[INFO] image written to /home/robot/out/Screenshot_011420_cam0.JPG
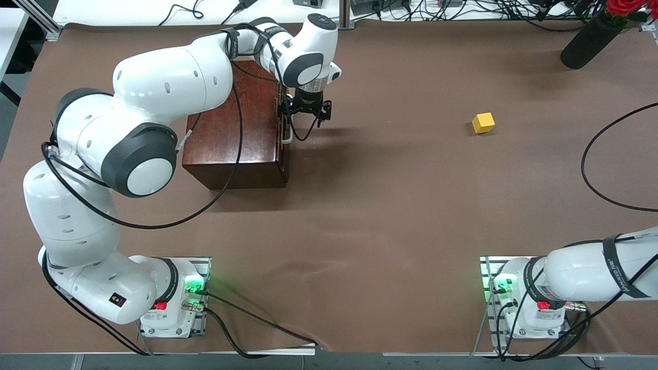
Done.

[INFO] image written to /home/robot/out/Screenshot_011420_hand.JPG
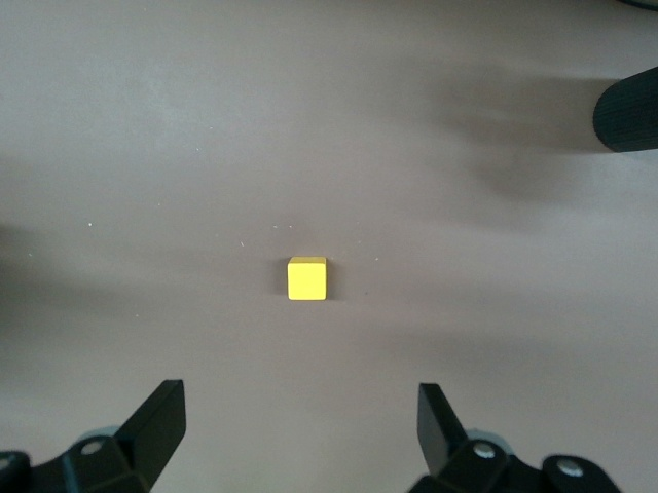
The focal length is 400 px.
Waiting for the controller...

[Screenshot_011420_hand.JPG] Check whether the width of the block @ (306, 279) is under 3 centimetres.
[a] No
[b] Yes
[a] No
